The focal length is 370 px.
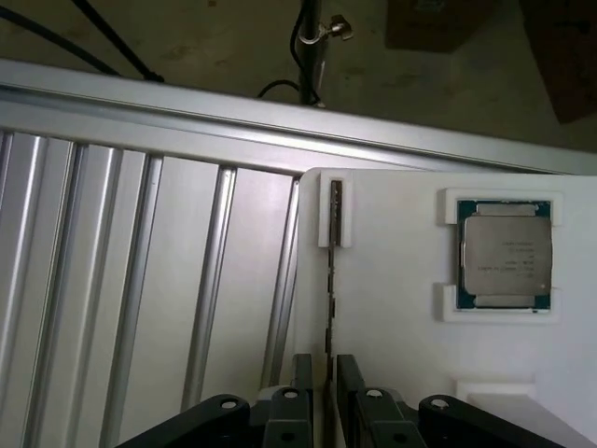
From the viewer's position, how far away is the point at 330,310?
0.585 feet

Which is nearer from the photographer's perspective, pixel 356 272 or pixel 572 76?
pixel 356 272

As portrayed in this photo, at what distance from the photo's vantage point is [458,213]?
0.177 m

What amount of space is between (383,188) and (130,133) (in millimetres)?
135

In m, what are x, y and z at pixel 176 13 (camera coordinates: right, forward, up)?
(-0.348, 1.046, 0.618)

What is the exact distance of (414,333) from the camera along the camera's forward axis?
0.184 meters

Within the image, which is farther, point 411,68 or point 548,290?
point 411,68

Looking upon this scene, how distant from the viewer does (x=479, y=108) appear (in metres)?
1.049

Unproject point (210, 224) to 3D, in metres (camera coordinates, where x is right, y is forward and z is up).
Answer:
(-0.046, 0.193, 0.002)

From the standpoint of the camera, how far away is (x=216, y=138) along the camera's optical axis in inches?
7.58

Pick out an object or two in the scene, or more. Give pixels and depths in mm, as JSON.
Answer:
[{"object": "white holder", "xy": [401, 318], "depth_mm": 185}, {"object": "small white bracket", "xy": [347, 214], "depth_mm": 165}, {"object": "ram", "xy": [328, 281], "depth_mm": 179}, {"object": "square silver processor chip", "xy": [504, 255], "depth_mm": 173}, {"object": "ribbed aluminium table", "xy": [141, 299], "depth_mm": 190}]

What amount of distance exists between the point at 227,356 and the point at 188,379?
0.024 meters

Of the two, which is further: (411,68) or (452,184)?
(411,68)

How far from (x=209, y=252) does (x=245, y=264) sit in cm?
2.0

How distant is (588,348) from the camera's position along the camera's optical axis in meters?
0.185

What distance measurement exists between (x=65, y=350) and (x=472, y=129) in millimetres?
1111

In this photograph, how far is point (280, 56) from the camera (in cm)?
104.1

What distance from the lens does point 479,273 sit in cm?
17.4
